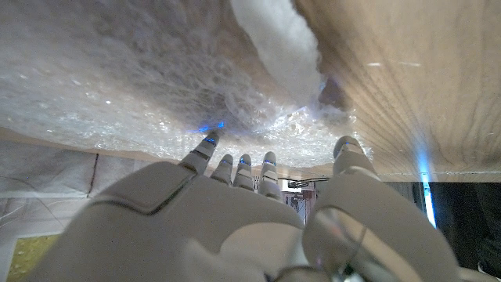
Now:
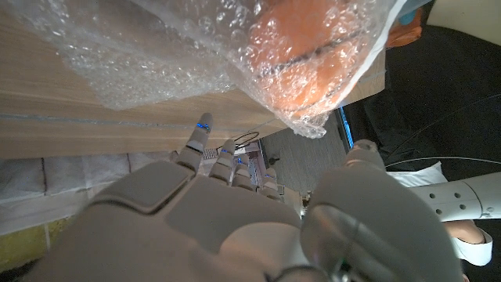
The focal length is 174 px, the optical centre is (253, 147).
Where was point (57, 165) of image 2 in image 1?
[109, 165]
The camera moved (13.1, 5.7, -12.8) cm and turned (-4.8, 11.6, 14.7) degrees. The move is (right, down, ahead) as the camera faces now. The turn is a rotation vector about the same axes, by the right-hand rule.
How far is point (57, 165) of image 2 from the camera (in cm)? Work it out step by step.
Same point in image 1: (109, 165)
Lens distortion: small
Without the rotation = (109, 165) rotated by (4.8, -11.6, -14.7) degrees = (51, 201)
Disparity in y = 201 - 165 = 36 px
Pixels from centre = 201 - 147 = 54 px
Depth = (focal length * move down - pixels from centre * move ahead) / disparity = (174 * 5.7 - 54 * (-12.8)) / 36 = (991.8 - (-691.2)) / 36 = 1683 / 36 = 46.8 cm
